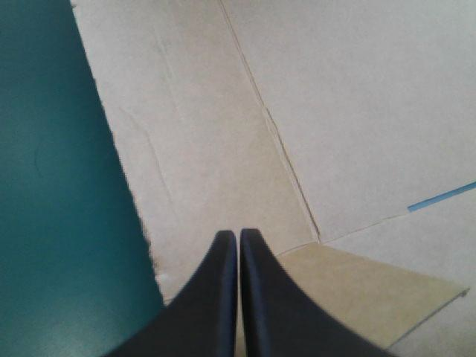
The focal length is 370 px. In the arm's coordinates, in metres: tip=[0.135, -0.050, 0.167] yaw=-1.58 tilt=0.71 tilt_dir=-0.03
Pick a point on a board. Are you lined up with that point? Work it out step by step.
Board: at (224, 111)
Where the gripper would land if lowered straight down: (237, 271)
Gap right in the image ≈ -0.006 m
Gap up in the image ≈ 0.090 m
Image right, in the arm's axes = (cos(yaw), sin(yaw)) = (cos(-1.58), sin(-1.58)) = (-0.009, -1.000)
Image up, in the arm's axes = (-sin(yaw), cos(yaw)) = (1.000, -0.009)
Move = gap right × image right + gap up × image up = -0.006 × (-0.009, -1.000) + 0.090 × (1.000, -0.009) = (0.090, 0.005) m
Goal = tip + move = (0.135, -0.050) + (0.090, 0.005) = (0.225, -0.045) m
Length of the move = √(0.090² + 0.005²) = 0.090 m
Lined up (within 0.02 m)? 0.090 ≥ 0.02, so no
